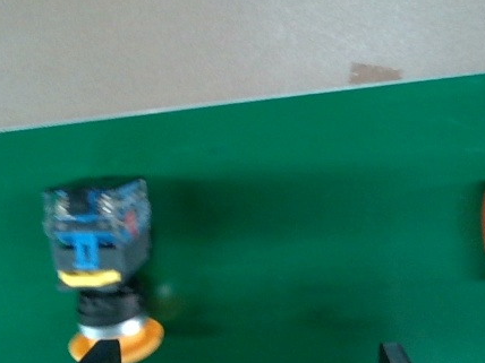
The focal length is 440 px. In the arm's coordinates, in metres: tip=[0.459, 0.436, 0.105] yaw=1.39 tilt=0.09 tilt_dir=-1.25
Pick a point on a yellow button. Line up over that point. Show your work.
Yellow button: at (90, 280)
Where the gripper would land: (266, 308)
Offset right in the picture ≈ -0.064 m
Offset up in the picture ≈ 0.027 m
Picture right, in the arm's axes = (cos(yaw), sin(yaw)) = (cos(1.39), sin(1.39)) = (0.180, 0.984)
Picture up, in the arm's axes = (-sin(yaw), cos(yaw)) = (-0.984, 0.180)
Move = offset right · picture right + offset up · picture up = -0.064 · (0.180, 0.984) + 0.027 · (-0.984, 0.180) = (-0.038, -0.058) m
Target = tip + move = (0.459, 0.436) + (-0.038, -0.058) = (0.421, 0.378) m
Distance to move = √((-0.038)² + (-0.058)²) = 0.069 m
Already lined up (within 0.02 m)? 0.069 ≥ 0.02, so no
